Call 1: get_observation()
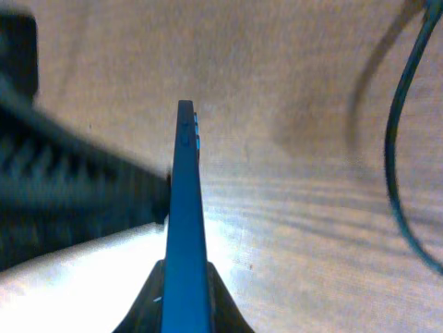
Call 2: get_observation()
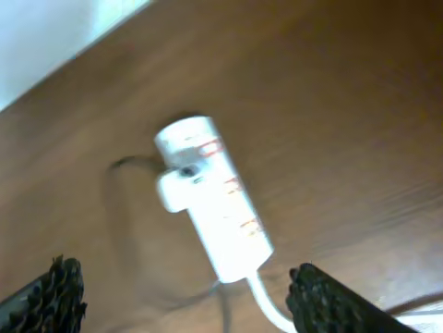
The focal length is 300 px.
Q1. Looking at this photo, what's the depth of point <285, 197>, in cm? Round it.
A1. Approx. 38 cm.

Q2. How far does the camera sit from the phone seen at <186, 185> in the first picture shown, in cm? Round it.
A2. Approx. 8 cm.

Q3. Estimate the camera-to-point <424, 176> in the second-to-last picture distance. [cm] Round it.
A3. Approx. 17 cm.

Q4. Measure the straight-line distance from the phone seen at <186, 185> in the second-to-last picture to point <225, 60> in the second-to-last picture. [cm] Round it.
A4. Approx. 15 cm.

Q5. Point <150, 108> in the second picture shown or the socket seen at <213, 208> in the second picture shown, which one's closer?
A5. The socket seen at <213, 208> in the second picture shown.

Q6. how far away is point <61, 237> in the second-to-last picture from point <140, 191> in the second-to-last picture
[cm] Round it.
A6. Approx. 2 cm.

